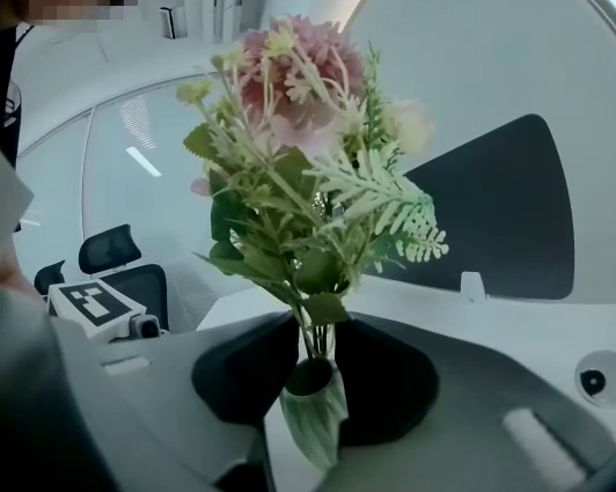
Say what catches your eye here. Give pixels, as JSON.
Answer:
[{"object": "flower stems", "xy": [315, 338]}]

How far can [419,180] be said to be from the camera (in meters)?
0.256

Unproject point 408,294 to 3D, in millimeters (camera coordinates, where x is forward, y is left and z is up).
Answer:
(348, -218, -112)

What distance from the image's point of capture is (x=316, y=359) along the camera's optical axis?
10.5 centimetres

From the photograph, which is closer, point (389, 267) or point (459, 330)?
point (459, 330)

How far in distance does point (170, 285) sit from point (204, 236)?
1.129 ft

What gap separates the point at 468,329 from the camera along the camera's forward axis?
0.591ft

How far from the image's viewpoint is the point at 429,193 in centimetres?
24.8

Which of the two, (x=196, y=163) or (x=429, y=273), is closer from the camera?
(x=429, y=273)

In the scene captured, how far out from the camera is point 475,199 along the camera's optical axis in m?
0.179

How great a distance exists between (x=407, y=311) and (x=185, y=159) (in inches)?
50.26

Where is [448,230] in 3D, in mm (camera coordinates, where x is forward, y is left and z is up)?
(237, -232, 20)

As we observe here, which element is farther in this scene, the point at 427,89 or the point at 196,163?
the point at 196,163

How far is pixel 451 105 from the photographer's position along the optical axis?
243 millimetres

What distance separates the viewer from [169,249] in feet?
2.850

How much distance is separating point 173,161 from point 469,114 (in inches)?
53.23

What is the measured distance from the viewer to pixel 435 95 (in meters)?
0.261

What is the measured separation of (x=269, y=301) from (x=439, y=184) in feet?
1.996
